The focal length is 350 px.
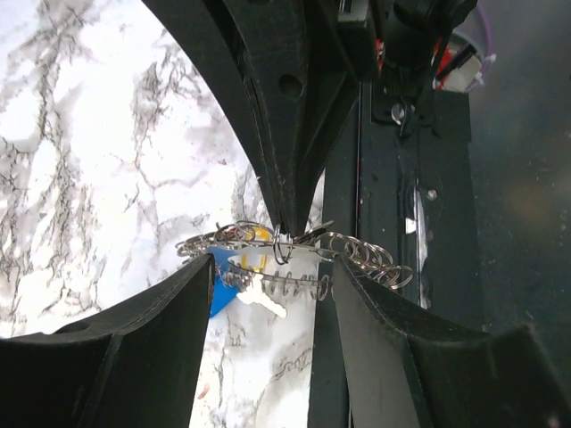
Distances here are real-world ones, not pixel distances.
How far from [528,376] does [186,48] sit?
122 mm

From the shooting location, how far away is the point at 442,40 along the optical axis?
356 millimetres

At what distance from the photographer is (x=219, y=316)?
31.9cm

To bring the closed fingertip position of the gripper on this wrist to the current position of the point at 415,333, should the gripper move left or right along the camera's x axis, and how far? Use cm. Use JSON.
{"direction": "right", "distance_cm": 3.2}

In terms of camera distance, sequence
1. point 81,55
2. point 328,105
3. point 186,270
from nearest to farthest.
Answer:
1. point 186,270
2. point 328,105
3. point 81,55

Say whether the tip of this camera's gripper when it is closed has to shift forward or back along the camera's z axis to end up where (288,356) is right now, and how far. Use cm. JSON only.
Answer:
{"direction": "forward", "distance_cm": 16.3}

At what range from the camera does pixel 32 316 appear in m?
0.310

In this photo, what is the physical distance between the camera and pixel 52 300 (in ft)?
1.033

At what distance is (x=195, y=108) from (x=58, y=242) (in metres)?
0.196

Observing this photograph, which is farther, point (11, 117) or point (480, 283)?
point (11, 117)

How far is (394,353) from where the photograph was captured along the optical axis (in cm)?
6.5

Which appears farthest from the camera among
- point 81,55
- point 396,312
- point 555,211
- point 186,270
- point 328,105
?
point 81,55

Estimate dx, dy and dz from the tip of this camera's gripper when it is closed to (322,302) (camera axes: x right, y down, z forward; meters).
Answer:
(0.039, 0.061, 0.180)

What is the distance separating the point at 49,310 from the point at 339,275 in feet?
0.989

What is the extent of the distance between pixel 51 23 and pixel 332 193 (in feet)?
1.284

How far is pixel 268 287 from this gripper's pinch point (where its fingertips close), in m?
0.187

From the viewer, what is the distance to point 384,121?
0.391m

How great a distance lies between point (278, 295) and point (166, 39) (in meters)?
0.329

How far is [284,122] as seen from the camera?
0.128 meters

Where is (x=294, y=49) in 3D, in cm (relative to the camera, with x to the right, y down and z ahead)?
(0.2, -5.0, 10.4)

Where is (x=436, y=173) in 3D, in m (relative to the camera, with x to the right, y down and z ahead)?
(0.161, -0.048, 0.375)

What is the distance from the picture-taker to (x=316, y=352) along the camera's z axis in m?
0.315

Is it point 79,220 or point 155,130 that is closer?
point 79,220

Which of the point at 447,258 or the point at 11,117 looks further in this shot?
the point at 11,117

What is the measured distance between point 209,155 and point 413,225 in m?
0.225

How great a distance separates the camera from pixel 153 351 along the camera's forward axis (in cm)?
8.2

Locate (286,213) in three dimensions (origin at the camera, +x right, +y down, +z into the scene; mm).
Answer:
(0, -2, 161)
